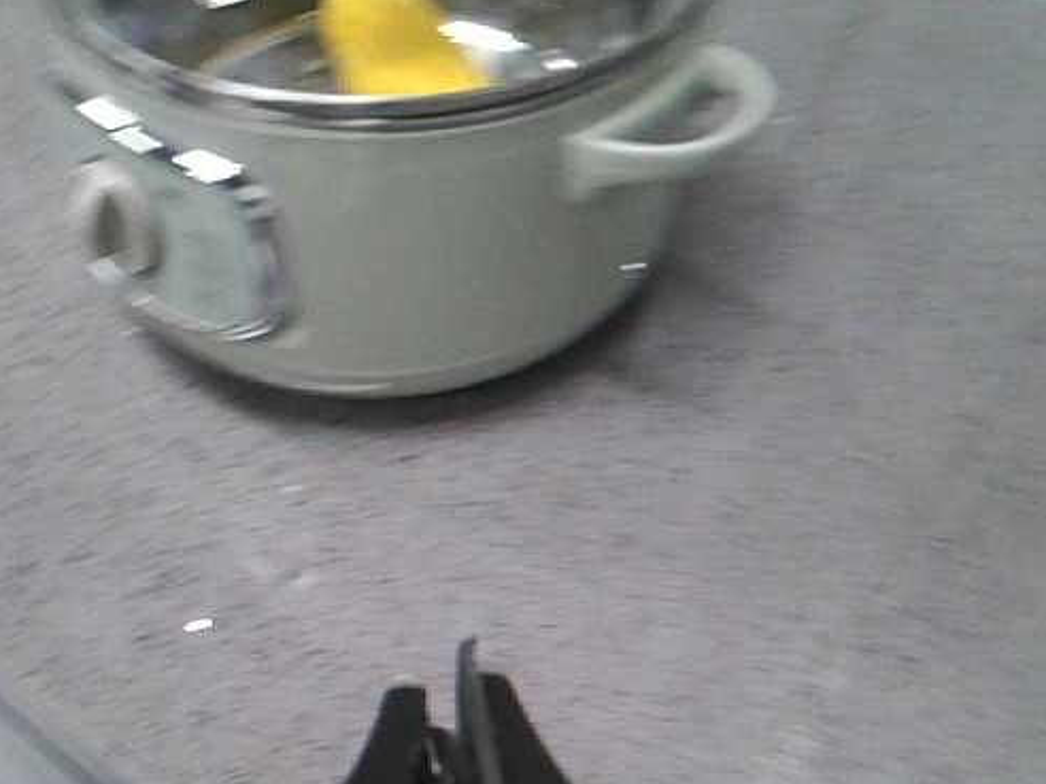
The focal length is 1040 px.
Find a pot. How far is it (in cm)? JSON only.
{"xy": [326, 241], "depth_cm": 33.2}
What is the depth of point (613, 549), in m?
0.380
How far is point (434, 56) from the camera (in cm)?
40.5
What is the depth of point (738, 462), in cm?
40.6
